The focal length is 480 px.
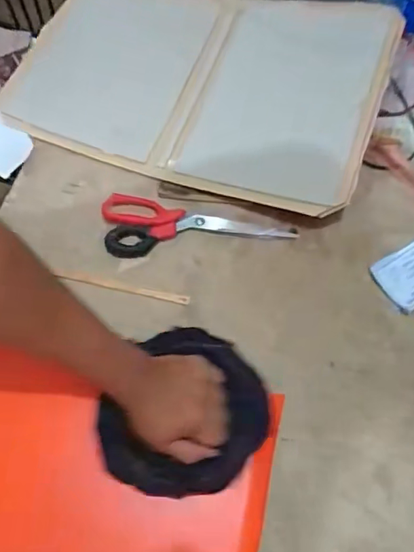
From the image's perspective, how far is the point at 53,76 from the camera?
0.835 m

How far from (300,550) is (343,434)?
12.3 cm

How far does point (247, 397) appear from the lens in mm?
454

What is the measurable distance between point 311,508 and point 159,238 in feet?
1.129

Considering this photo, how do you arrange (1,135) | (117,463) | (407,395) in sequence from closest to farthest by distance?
1. (117,463)
2. (407,395)
3. (1,135)

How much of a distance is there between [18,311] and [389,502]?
0.397 metres

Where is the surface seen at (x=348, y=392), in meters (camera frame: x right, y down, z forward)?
(0.155, 0.129, 0.516)

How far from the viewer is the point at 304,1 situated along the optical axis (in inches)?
28.02

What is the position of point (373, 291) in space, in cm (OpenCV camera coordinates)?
(19.7, 2.0, 56.8)

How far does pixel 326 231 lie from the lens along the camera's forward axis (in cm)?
59.6

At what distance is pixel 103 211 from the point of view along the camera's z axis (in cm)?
60.5

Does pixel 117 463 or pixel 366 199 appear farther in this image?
pixel 366 199

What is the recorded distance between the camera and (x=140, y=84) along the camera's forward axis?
2.634ft

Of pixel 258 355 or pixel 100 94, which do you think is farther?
pixel 100 94

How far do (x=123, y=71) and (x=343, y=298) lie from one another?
0.520 m

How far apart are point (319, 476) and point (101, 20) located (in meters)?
0.721

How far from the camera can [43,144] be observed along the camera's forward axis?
2.119ft

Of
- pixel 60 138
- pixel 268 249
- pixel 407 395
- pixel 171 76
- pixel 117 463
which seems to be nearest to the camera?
pixel 117 463

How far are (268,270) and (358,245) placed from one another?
4.51 inches

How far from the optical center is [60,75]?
2.731 feet

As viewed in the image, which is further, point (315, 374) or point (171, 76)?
point (171, 76)

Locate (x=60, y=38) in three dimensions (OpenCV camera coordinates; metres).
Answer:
(-0.237, -0.380, 0.806)

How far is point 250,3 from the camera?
0.738 m
